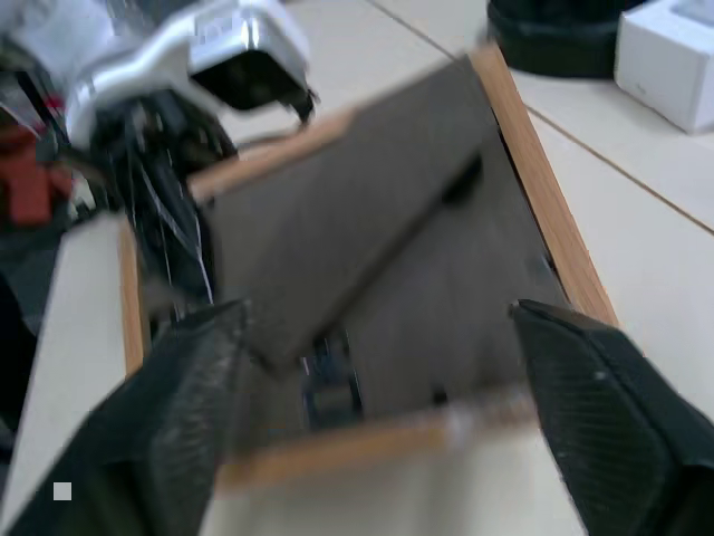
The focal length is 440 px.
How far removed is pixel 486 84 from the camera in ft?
0.526

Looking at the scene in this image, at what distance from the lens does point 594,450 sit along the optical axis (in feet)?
0.225

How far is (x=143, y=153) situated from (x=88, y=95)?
47 mm

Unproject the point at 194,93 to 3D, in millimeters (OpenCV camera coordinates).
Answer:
(-70, -77, 194)

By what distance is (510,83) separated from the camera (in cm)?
15.9

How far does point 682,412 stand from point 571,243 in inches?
3.29

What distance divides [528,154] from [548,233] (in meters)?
0.030

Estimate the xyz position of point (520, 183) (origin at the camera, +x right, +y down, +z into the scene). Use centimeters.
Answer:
(5.6, -2.8, 14.6)

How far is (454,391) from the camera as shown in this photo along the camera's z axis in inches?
5.03

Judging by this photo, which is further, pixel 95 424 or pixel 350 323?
pixel 350 323

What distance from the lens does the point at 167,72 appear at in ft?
0.634

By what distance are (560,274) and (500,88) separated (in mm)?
72

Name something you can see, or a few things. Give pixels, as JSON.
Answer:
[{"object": "fold-out stand", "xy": [335, 223]}]

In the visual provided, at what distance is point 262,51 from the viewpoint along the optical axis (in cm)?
17.2

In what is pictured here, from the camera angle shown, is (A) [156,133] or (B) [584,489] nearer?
(B) [584,489]

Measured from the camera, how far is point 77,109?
0.644 ft

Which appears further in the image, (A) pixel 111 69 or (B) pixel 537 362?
(A) pixel 111 69

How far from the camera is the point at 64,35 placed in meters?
0.212
